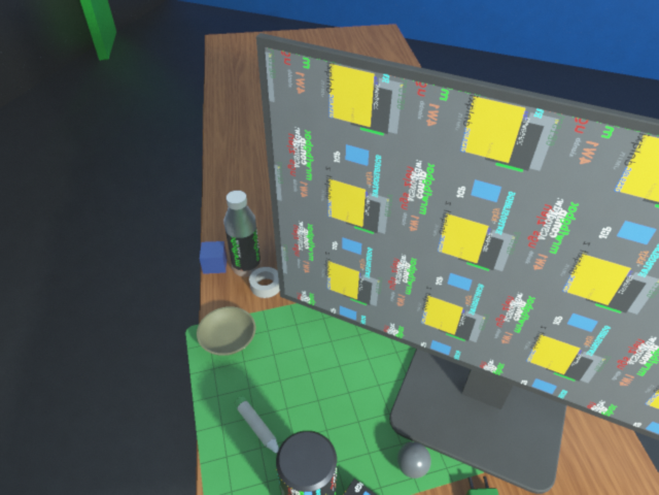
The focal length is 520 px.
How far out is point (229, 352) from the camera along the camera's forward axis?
78.3cm

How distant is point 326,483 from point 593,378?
31.8 centimetres

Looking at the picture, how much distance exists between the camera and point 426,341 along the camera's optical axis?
26.54 inches

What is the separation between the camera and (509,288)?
552 millimetres

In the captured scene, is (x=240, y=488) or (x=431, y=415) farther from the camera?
(x=431, y=415)

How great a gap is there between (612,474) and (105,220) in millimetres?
2029

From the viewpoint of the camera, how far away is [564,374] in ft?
1.98

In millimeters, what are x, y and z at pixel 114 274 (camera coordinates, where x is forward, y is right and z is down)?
(1969, -809, 103)

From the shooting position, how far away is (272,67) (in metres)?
0.49

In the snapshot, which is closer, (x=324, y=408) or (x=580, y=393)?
(x=580, y=393)

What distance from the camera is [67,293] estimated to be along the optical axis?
1.91m

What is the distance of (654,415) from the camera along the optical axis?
1.918ft

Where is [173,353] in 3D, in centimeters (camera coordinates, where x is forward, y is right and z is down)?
(173.3, -51.8, 35.0)

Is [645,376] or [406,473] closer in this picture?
[645,376]

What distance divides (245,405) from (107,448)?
3.347 ft

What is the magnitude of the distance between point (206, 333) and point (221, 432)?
161 millimetres

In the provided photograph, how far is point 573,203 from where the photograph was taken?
45.4 cm
